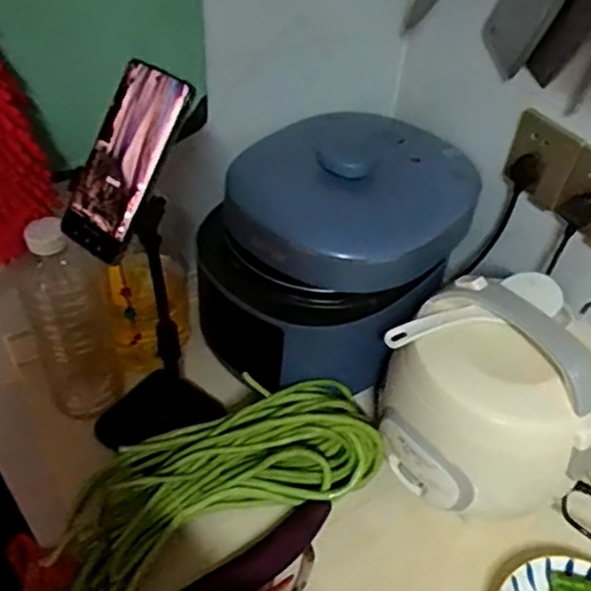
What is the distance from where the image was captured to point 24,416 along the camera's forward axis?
2.943ft

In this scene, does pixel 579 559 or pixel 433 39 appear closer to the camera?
pixel 579 559

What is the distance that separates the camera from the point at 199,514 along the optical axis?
2.220 ft

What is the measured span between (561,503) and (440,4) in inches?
22.96

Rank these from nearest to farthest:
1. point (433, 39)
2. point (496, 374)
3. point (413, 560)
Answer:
point (496, 374) < point (413, 560) < point (433, 39)

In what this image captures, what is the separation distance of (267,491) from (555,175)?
47.6 centimetres

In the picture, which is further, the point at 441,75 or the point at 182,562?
the point at 441,75

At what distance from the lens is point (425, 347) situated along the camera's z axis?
640 millimetres

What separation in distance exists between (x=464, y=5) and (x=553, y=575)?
25.15 inches

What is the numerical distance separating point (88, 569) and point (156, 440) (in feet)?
0.473

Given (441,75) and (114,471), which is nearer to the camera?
(114,471)

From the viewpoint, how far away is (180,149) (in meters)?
0.794

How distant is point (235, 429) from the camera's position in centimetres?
69.5

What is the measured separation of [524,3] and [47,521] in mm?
1013

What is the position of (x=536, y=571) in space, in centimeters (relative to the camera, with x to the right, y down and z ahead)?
(25.1, 28.8, 66.0)

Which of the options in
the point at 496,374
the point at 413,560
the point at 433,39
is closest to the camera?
the point at 496,374

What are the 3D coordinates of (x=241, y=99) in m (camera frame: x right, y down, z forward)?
(-0.067, -0.243, 0.787)

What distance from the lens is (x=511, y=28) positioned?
0.691 m

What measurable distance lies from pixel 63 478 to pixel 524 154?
31.86 inches

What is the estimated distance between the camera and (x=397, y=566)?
68.3 centimetres

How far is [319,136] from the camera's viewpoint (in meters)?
0.756

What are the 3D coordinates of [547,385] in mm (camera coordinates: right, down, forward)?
(237, 85, 595)

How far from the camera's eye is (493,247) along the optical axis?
0.820m
